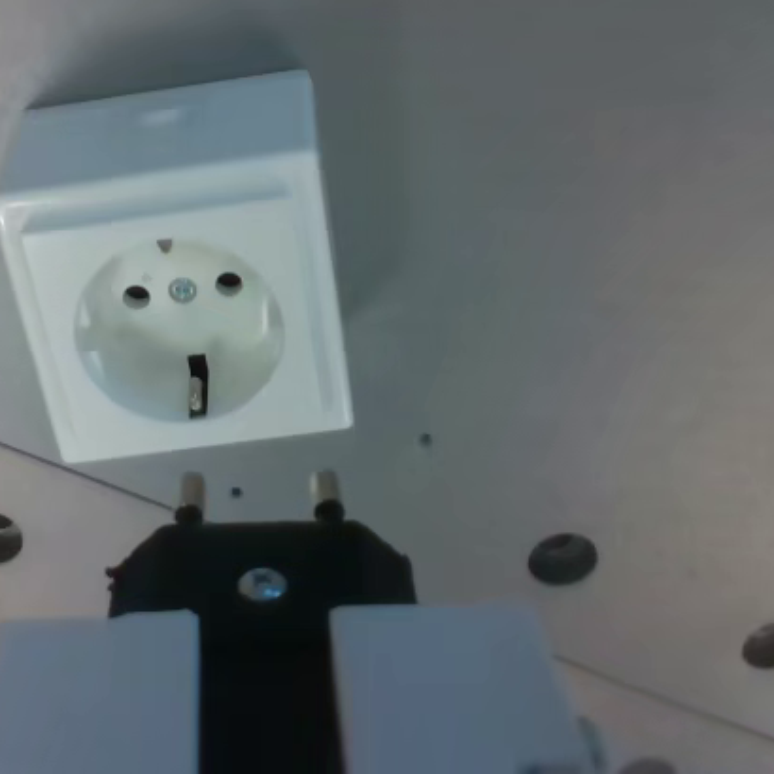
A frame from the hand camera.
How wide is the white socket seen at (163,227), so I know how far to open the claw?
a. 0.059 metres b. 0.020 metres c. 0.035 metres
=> a
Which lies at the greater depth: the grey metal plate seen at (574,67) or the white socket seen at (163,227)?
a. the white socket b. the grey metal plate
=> b
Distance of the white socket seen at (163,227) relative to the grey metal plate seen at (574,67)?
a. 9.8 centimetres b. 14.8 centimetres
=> a
